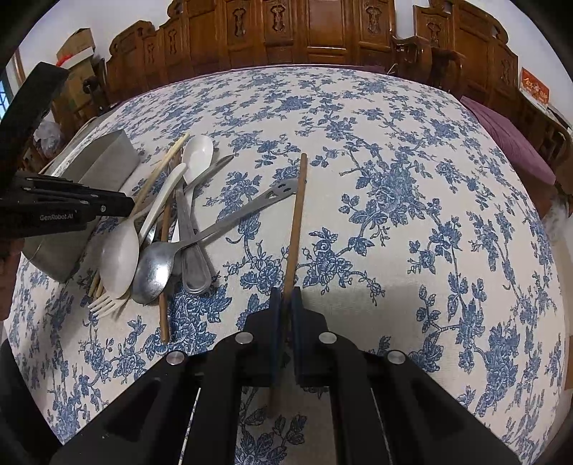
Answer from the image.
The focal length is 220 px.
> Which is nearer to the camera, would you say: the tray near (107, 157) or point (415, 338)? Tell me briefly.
The closer one is point (415, 338).
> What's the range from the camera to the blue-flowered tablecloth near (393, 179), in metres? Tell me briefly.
0.178 metres, roughly.
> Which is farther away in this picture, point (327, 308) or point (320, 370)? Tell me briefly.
Probably point (327, 308).
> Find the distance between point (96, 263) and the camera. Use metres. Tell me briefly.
The camera is 0.158 metres from point (96, 263).
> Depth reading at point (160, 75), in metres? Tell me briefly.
Roughly 0.993 metres from the viewpoint.
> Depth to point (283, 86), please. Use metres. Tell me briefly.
0.336 metres.
